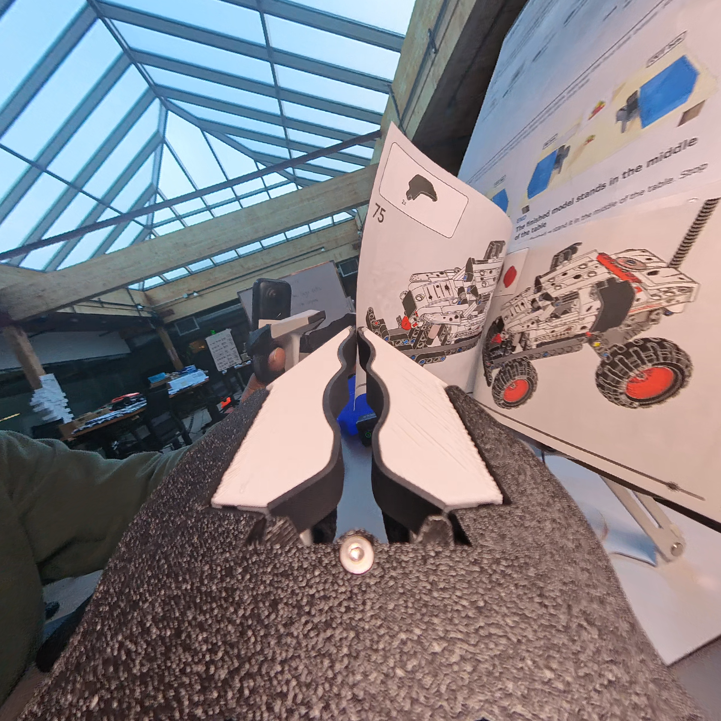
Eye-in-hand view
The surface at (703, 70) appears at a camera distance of 13.3 centimetres.
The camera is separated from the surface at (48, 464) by 41.4 centimetres.
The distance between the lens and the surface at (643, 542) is 26.2 centimetres.
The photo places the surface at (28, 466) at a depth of 39.8 centimetres.
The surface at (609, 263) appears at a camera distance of 15.9 centimetres.
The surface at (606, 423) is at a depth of 15.2 centimetres.
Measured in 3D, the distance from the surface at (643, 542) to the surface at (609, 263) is 25.8 centimetres.
